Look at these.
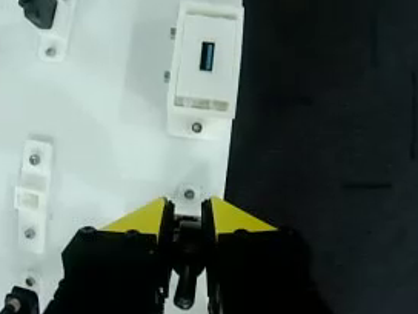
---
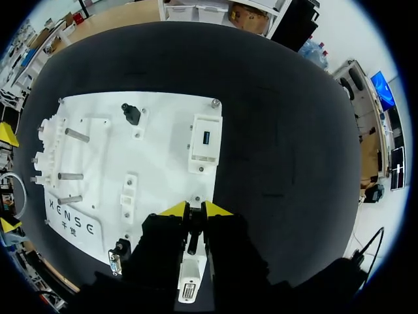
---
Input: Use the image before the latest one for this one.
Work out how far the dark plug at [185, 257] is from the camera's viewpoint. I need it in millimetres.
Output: Approx. 96 millimetres
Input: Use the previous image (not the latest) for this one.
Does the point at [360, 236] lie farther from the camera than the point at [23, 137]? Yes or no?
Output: Yes
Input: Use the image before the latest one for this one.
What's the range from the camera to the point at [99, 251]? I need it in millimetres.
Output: Approx. 76 millimetres
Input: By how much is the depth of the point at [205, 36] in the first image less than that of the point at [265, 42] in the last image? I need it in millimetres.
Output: 69 millimetres
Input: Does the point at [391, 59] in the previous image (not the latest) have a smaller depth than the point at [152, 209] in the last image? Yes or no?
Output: No
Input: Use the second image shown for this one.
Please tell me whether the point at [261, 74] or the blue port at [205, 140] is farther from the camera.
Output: The point at [261, 74]
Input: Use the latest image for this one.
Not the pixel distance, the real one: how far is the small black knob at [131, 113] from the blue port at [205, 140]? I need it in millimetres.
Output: Approx. 75 millimetres
